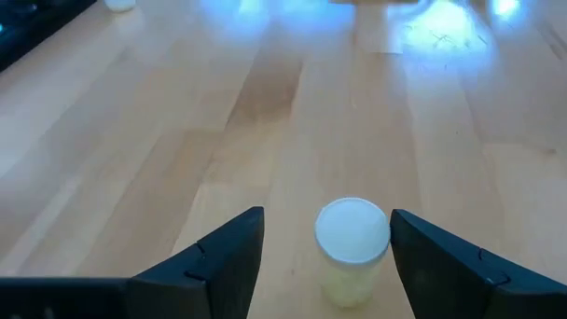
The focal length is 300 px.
From the viewpoint of this photo, the white cap is 11 cm away.
